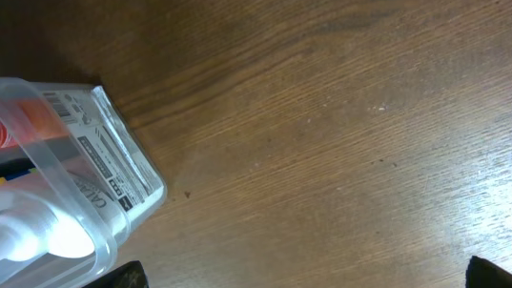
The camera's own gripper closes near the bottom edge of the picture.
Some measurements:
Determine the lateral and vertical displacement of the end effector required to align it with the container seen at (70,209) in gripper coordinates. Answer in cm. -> Shift 12.3 cm left and 2.0 cm down.
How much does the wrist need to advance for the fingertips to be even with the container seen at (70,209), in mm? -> About 70 mm, forward only.
